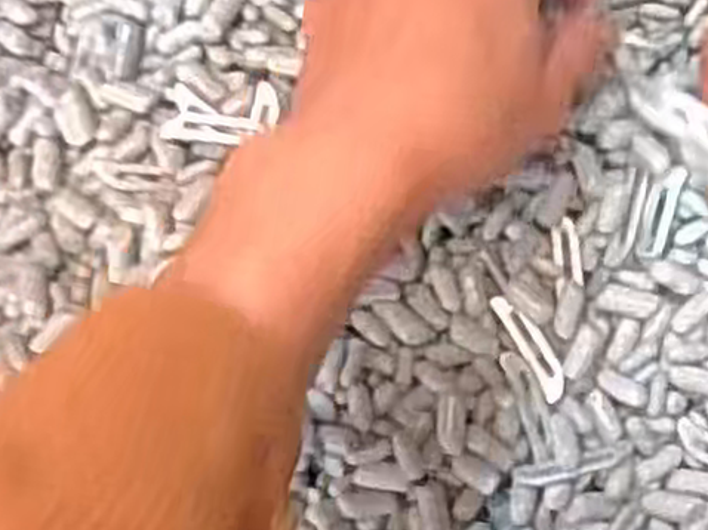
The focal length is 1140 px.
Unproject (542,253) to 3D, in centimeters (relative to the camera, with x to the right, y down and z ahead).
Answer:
(6.5, -0.4, 38.6)

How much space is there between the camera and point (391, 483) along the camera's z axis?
381 millimetres

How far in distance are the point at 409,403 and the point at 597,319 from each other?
0.070 meters

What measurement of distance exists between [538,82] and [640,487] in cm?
14.6

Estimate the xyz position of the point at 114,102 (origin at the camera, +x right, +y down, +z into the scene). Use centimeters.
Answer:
(-8.5, -5.8, 42.7)

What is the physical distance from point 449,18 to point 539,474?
0.154 meters

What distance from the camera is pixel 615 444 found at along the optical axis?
0.370m

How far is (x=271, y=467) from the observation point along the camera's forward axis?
0.259 m

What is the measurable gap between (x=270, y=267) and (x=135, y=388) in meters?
0.041

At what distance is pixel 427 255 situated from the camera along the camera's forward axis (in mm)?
393

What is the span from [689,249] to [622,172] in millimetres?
36

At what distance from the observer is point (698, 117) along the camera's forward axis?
35.0 centimetres

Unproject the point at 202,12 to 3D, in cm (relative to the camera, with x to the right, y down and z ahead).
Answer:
(-5.4, -9.1, 42.5)

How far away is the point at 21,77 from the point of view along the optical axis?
0.441m

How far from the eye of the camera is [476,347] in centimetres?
38.3

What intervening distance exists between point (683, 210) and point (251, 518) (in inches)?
7.50

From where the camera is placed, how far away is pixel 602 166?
37.4cm

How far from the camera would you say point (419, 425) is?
1.252 ft
